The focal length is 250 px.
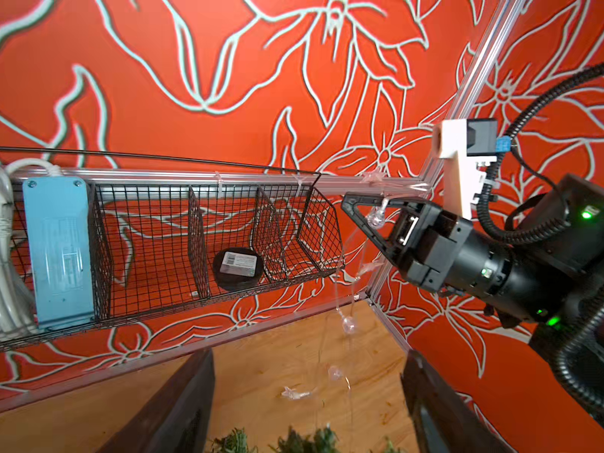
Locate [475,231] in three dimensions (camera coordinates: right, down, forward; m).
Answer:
(0.151, 0.004, 0.215)

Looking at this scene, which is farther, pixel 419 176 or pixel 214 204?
pixel 419 176

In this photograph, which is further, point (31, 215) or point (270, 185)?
point (270, 185)

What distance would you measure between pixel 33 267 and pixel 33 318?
0.171ft

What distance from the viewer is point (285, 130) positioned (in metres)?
0.44

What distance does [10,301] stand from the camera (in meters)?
0.26

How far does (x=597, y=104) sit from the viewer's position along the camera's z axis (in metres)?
0.42

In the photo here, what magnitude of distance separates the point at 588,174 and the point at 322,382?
2.148 feet

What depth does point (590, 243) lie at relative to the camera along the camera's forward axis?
7.13 inches

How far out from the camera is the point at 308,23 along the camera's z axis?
36.5 cm

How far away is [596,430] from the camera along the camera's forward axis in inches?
18.11

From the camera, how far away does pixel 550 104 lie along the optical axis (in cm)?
47.2

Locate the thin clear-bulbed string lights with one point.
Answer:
(347, 325)

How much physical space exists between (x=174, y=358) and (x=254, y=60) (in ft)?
1.88

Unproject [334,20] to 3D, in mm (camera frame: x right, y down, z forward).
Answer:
(50, -296, 378)

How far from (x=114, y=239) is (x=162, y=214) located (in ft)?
0.26

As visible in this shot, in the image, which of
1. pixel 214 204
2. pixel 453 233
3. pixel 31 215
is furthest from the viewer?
pixel 214 204

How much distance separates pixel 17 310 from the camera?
0.874 feet
